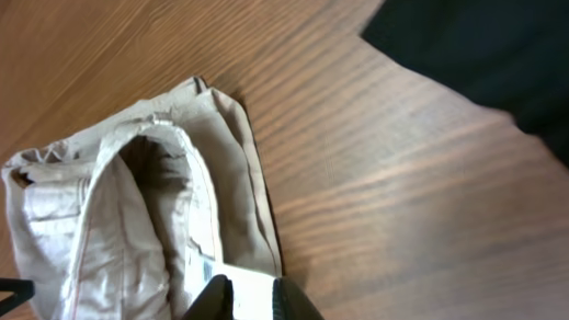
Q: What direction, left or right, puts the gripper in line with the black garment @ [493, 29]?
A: Right, as far as I can tell.
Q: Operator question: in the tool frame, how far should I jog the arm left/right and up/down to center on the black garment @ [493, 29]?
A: The gripper should go 135 mm right and 58 mm up.
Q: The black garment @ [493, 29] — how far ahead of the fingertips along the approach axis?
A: The black garment @ [493, 29]: 140 mm.
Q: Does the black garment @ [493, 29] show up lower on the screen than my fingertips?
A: No.
